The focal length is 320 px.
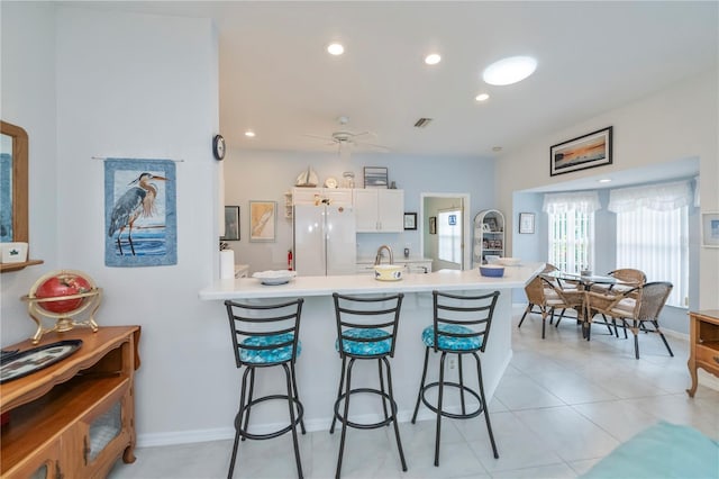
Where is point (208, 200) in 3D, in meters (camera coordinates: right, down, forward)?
(-0.98, -0.25, 2.05)

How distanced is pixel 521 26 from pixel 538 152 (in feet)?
9.74

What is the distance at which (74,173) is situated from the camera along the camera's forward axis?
1925 mm

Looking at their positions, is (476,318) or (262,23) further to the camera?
(476,318)

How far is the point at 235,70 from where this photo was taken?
2.61m

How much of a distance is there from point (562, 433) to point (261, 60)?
138 inches

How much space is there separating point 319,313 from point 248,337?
1.59 ft

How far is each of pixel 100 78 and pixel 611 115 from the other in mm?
4616

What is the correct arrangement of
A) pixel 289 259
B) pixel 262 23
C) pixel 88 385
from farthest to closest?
pixel 289 259 > pixel 262 23 > pixel 88 385

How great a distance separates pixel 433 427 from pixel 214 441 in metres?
1.49

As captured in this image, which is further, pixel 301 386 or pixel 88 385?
pixel 301 386

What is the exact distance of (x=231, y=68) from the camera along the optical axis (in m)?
2.58

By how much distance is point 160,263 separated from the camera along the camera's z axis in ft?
6.57

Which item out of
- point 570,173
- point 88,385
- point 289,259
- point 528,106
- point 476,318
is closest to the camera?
point 88,385

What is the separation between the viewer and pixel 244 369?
2.13 metres

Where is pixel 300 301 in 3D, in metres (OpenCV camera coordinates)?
(-0.33, 0.35, 1.75)

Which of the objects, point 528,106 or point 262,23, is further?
point 528,106

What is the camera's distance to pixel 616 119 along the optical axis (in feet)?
11.2

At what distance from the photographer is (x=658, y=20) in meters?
2.00

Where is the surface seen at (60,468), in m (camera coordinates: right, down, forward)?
(-1.24, 0.94, 1.30)

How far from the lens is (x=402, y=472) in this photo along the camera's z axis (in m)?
1.81

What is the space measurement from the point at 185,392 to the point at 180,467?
0.41 meters

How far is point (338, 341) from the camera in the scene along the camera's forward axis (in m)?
1.88
